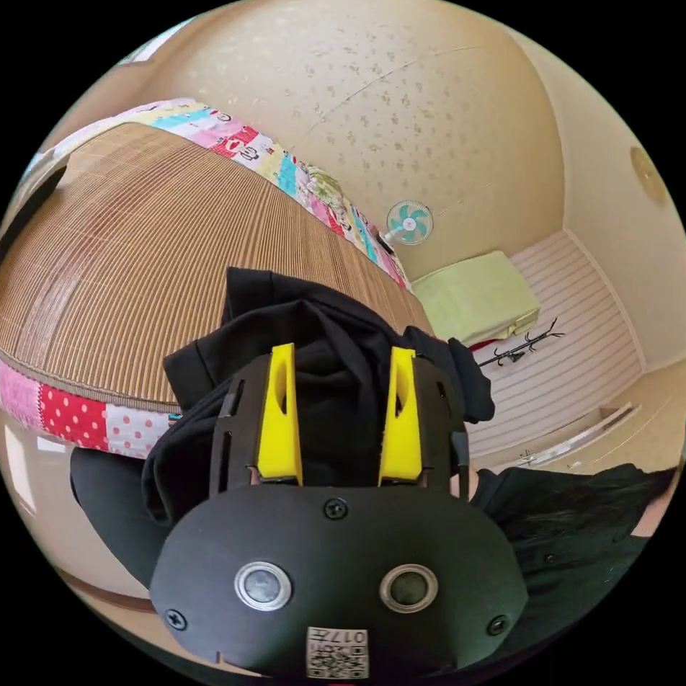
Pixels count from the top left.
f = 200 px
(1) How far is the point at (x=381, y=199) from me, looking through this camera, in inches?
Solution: About 58.9in from the camera.
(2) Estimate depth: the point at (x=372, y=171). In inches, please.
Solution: Roughly 49.8in.
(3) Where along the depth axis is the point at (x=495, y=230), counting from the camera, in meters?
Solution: It's roughly 1.754m from the lens.
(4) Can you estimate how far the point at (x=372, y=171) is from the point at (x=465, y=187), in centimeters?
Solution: About 91.1cm apart.
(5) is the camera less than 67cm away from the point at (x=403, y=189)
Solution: No.
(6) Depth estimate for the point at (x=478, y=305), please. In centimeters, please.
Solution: Roughly 201.7cm.
